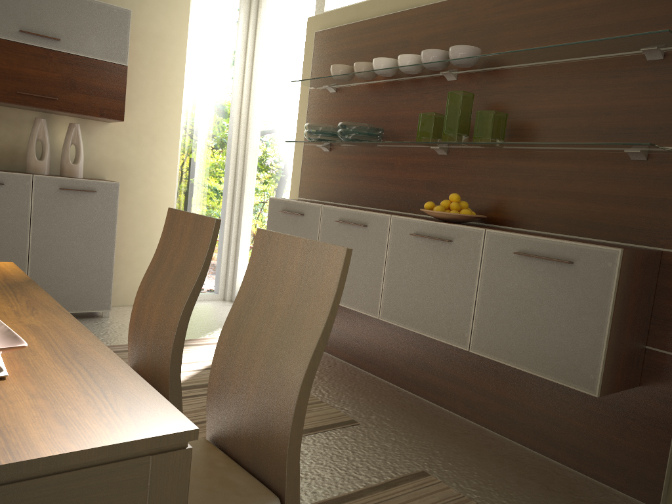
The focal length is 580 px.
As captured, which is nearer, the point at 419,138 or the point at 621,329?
the point at 621,329

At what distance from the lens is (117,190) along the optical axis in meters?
4.27

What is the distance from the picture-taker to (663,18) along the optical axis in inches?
93.0

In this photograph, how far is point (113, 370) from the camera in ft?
3.28

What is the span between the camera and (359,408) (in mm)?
3096

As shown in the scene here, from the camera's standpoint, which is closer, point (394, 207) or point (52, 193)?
point (394, 207)

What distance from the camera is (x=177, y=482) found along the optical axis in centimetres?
81

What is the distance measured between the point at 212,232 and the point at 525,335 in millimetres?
1436

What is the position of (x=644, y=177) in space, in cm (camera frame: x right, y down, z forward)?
(128, -31, 241)

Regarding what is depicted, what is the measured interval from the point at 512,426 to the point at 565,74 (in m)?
1.70

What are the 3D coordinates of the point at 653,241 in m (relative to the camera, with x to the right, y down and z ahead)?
(1.30, -0.04, 2.38)

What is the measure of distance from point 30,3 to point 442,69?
269 centimetres

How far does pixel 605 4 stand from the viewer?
101 inches

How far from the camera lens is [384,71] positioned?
332 centimetres

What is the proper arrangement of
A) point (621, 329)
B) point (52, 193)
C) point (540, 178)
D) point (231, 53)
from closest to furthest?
point (621, 329) → point (540, 178) → point (52, 193) → point (231, 53)

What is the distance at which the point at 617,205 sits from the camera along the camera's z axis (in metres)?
2.50

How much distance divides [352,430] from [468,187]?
4.58ft

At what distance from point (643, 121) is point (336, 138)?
6.05 ft

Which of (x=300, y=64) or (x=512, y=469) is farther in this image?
(x=300, y=64)

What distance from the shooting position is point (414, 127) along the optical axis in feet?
11.3

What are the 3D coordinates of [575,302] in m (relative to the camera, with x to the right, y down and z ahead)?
(0.94, 0.20, 2.27)

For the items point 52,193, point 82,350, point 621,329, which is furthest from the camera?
point 52,193

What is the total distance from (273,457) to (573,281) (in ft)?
4.94
